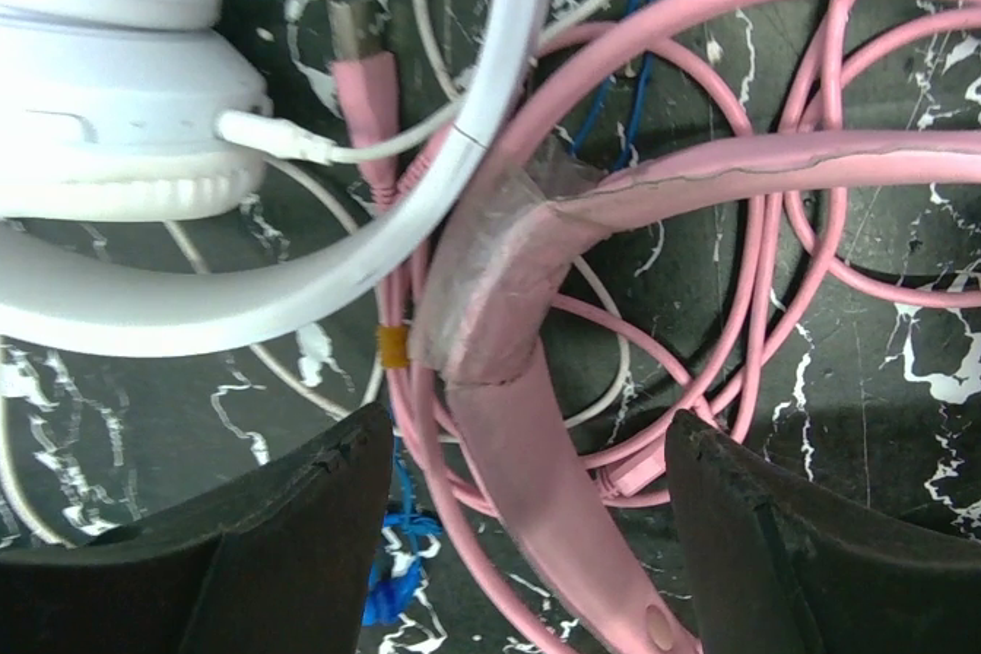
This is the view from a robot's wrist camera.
<question>If you sort the pink headphones at [511, 367] and the white headphones at [73, 126] by x ascending, which is at index 0, the pink headphones at [511, 367] or the white headphones at [73, 126]?</question>
<answer>The white headphones.</answer>
<question>Seen from the camera, is the motion left or right when the hand shifts sideways from where the pink headphones at [511, 367] is to where the white headphones at [73, 126] is?</question>
<answer>Left.</answer>
<question>If the image is read out row by row starting from the top, is the pink headphones at [511, 367] reached after the white headphones at [73, 126]?</question>
<answer>Yes.</answer>
